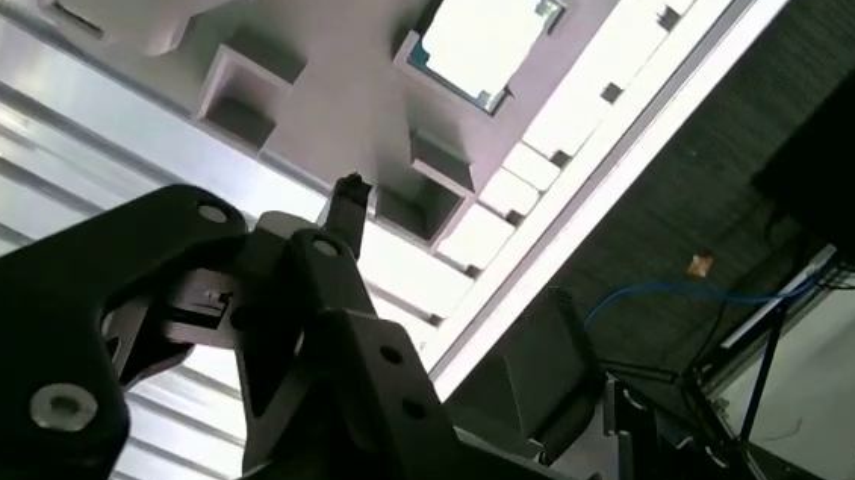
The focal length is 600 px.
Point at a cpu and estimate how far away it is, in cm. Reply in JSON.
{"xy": [491, 29], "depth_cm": 26.0}
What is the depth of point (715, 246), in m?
1.168
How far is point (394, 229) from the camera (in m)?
0.287
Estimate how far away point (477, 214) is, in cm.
32.9
